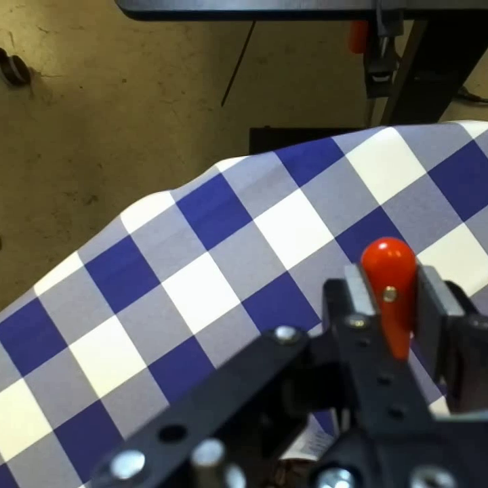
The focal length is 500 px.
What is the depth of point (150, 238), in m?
0.368
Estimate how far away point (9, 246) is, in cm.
118.6
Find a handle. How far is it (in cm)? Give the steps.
Location: (390, 271)
Opposite edges: (380, 238), (412, 331)
Apparent size = √((412 − 380)² + (331 − 238)²) = 98 px
Actual size ≈ 3.3 cm
Distance from the camera = focal length × actual size / apparent size = 500 × 3.3 / 98 = 16.8 cm
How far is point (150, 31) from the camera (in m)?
1.197
